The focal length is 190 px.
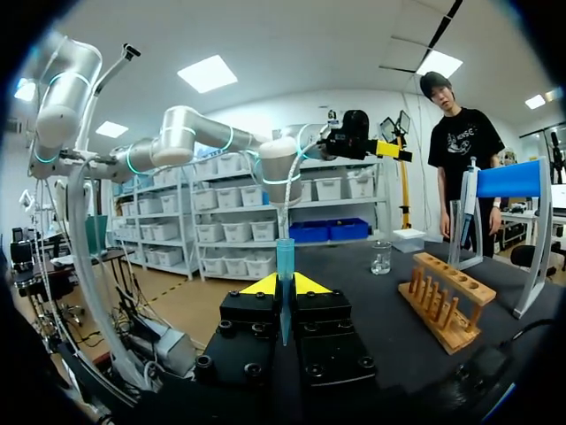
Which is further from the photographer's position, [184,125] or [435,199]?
[435,199]

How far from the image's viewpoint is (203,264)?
223.9 cm

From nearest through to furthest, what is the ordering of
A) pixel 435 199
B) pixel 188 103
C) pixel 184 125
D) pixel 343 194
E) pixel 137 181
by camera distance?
pixel 184 125 < pixel 343 194 < pixel 435 199 < pixel 188 103 < pixel 137 181

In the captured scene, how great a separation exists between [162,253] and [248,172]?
188.5 cm

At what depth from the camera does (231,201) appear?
2.14m

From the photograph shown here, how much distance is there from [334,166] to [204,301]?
2.09 m

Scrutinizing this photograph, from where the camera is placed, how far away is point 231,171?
2159mm

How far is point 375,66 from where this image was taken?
1716mm

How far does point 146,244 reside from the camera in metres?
2.65

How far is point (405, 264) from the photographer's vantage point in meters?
0.49

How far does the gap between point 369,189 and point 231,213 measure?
1871 millimetres

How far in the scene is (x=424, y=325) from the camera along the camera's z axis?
202 millimetres

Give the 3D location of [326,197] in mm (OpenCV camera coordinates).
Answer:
(425, -106, 1961)

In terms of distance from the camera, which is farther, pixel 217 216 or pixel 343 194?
pixel 217 216

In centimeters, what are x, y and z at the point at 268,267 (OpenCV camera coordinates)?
(-20.9, 69.1, 203.8)

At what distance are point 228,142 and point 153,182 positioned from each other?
2709mm

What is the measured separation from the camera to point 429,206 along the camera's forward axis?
2168 millimetres
